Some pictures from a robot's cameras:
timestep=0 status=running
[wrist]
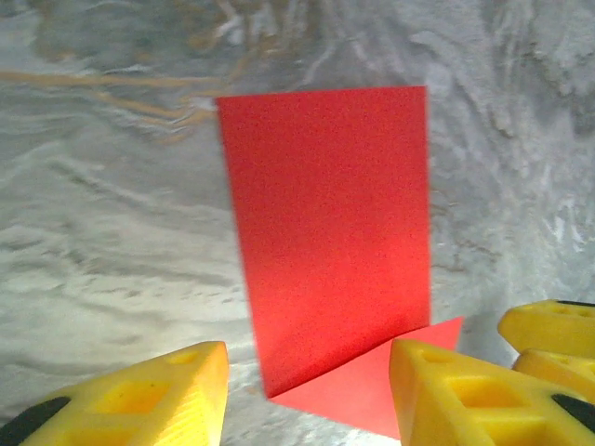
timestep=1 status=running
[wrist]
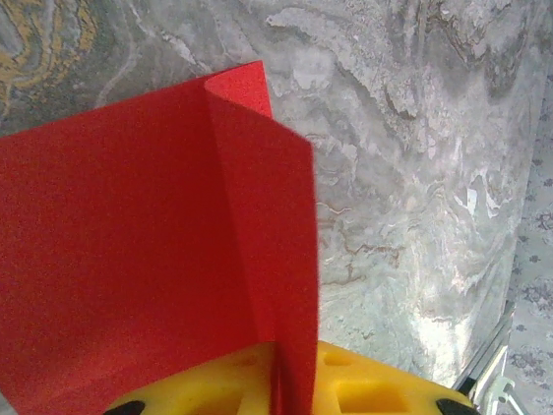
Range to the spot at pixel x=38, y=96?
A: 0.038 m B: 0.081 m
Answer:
B: 0.081 m
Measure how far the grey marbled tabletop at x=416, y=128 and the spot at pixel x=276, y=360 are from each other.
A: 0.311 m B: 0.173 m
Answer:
B: 0.173 m
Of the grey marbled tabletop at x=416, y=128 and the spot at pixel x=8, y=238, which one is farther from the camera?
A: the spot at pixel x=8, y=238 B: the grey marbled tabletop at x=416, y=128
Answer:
B: the grey marbled tabletop at x=416, y=128
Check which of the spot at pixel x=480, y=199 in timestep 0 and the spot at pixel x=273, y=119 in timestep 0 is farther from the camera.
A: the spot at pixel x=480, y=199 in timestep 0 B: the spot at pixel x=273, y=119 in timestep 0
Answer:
A: the spot at pixel x=480, y=199 in timestep 0
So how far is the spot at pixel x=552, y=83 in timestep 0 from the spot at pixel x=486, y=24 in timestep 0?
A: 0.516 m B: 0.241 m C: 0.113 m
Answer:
C: 0.113 m
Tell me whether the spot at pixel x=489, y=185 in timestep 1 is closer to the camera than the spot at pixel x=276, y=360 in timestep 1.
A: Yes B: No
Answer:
B: No
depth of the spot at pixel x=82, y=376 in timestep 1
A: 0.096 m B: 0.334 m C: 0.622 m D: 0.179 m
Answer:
A: 0.096 m
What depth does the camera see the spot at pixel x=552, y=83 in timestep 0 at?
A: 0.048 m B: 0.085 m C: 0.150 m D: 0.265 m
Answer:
D: 0.265 m
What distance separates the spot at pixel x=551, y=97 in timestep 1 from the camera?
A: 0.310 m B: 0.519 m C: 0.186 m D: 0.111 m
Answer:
B: 0.519 m
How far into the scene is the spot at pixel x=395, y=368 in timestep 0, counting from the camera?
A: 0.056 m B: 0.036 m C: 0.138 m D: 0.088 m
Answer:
D: 0.088 m
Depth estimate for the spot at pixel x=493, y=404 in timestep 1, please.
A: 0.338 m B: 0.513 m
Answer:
B: 0.513 m
